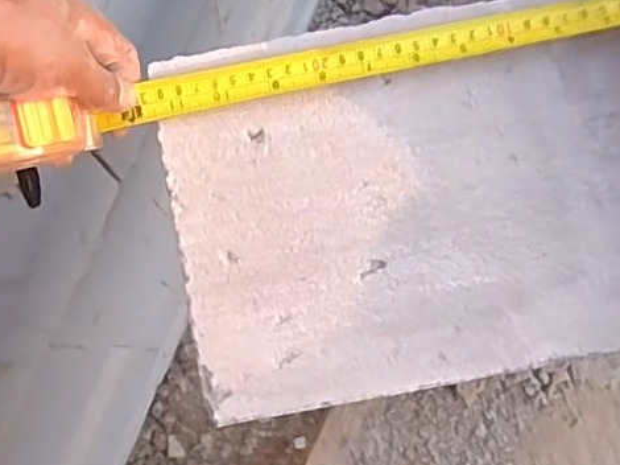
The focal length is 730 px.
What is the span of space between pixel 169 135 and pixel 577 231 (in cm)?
21.8

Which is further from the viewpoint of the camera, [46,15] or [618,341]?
[618,341]

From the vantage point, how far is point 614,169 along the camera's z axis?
394mm

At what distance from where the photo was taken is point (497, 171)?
39.0cm

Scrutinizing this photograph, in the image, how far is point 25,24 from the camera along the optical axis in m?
0.299

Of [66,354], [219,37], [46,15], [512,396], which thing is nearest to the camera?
[46,15]

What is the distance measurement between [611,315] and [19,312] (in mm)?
693

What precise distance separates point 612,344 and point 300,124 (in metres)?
0.194

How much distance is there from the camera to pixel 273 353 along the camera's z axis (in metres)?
0.371

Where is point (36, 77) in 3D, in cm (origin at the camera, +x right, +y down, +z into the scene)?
(-11.9, -6.7, 30.9)

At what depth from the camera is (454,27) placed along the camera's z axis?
15.76 inches

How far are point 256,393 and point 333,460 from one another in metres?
0.121

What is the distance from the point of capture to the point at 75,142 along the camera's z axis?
0.358m

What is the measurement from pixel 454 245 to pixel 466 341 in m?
0.049

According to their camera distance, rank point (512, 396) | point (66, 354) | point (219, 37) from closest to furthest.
point (512, 396) < point (66, 354) < point (219, 37)

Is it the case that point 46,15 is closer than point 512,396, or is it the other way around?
point 46,15

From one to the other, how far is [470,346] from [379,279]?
56mm

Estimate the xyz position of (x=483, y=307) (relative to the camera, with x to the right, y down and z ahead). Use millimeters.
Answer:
(87, 37, 378)

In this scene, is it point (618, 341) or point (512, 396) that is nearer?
point (618, 341)

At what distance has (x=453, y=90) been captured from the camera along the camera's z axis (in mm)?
398

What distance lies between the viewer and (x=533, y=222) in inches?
15.22

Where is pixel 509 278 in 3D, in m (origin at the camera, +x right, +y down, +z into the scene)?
(0.101, 0.023, 0.381)

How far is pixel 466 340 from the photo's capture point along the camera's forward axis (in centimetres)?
37.5
